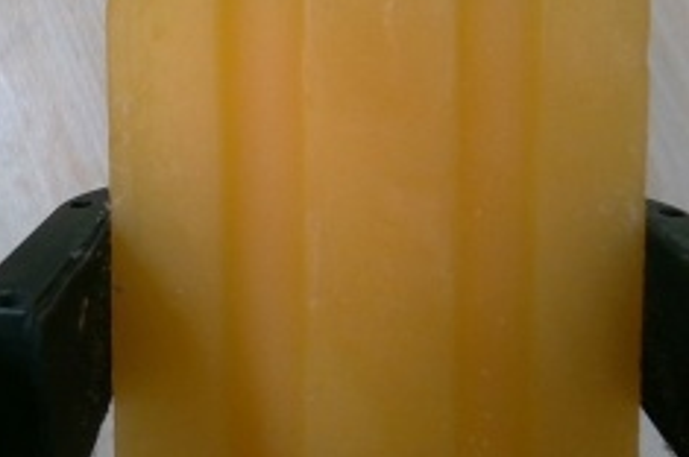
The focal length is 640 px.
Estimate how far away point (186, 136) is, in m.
0.077
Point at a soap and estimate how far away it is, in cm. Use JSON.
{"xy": [376, 68], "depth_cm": 7.5}
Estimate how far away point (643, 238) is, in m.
0.080
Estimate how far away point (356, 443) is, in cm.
7.7
